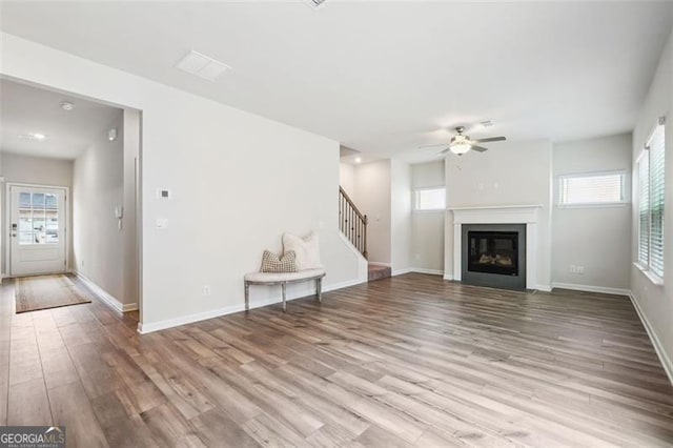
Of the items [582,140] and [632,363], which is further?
[582,140]

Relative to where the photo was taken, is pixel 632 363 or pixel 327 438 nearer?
pixel 327 438

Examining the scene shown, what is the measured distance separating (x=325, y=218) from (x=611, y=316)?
14.9 feet

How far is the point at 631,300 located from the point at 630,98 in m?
3.24

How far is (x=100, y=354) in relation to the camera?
2.93 meters

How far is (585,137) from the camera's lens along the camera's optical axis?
5.73 meters

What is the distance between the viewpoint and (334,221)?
613 cm

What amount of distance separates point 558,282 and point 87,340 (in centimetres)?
767

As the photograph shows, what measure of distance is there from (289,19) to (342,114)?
2.21m

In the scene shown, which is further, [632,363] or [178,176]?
[178,176]

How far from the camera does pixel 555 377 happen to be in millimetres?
2502

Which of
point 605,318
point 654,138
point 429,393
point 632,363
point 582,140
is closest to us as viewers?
point 429,393

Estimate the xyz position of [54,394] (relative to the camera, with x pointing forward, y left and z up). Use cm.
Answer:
(223, 204, -124)

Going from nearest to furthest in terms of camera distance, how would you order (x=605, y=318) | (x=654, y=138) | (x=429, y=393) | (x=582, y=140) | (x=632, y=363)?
(x=429, y=393) → (x=632, y=363) → (x=654, y=138) → (x=605, y=318) → (x=582, y=140)

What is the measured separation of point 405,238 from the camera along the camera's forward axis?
8.04 metres

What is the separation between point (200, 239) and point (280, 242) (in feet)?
4.45

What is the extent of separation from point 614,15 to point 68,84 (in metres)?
4.85

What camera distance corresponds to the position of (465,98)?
157 inches

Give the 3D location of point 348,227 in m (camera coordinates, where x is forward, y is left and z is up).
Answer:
(7.46, -0.29, -0.09)

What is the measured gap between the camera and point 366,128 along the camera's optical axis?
536cm

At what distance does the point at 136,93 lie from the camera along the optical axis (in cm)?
347

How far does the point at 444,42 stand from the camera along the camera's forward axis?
2.78m

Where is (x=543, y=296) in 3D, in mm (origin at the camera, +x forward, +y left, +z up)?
(5406, -3628, -1265)
